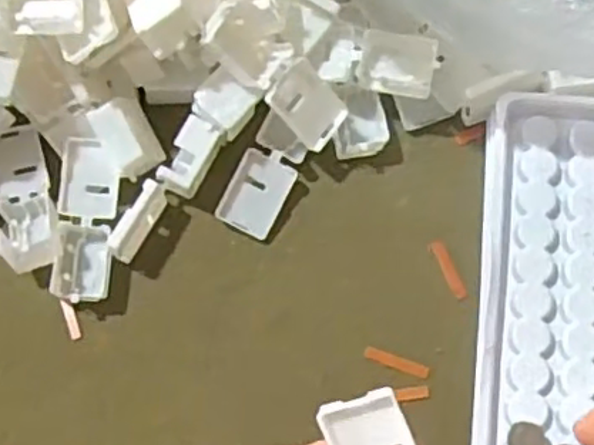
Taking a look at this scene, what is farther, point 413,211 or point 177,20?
point 413,211

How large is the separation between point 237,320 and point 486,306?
8.5 centimetres

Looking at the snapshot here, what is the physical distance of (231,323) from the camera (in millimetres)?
277

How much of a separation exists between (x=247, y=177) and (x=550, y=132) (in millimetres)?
105

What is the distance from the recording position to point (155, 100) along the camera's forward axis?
0.987 ft

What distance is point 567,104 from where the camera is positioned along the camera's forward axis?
27.4 cm

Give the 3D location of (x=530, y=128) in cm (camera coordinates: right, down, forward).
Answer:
(7.9, -3.2, 27.4)

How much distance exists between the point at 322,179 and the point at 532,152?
7.3 cm

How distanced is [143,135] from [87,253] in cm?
4.6

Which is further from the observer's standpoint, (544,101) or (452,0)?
(544,101)

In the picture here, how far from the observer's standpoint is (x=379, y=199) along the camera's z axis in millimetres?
287

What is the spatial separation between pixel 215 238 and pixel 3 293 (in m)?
0.077

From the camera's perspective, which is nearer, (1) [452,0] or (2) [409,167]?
(1) [452,0]

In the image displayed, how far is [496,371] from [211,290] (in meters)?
0.100

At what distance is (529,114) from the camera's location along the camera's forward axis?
0.905 feet

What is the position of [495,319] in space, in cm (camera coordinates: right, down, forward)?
(6.4, 3.2, 26.0)

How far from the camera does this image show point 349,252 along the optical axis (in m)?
0.281

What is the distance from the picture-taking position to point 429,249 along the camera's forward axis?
10.97 inches

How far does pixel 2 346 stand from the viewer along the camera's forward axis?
0.276 meters

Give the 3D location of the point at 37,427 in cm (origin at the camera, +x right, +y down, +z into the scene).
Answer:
(-8.7, 6.9, 26.7)

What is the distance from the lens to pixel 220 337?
0.277 meters
